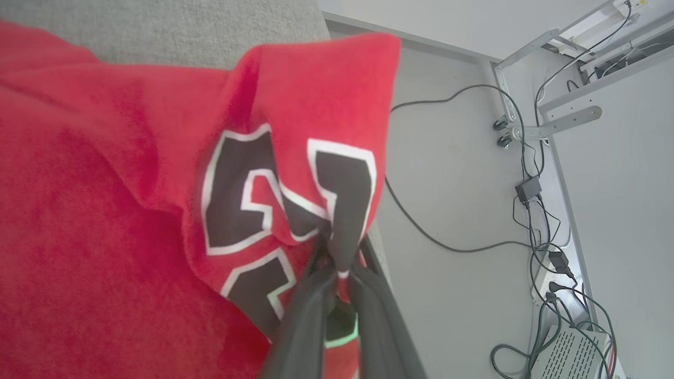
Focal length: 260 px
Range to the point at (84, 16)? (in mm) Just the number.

154

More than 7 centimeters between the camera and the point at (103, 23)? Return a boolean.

True

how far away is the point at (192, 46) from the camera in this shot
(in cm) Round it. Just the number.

19

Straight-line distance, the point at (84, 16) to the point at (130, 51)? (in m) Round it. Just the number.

0.03

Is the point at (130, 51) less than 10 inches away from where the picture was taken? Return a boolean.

True

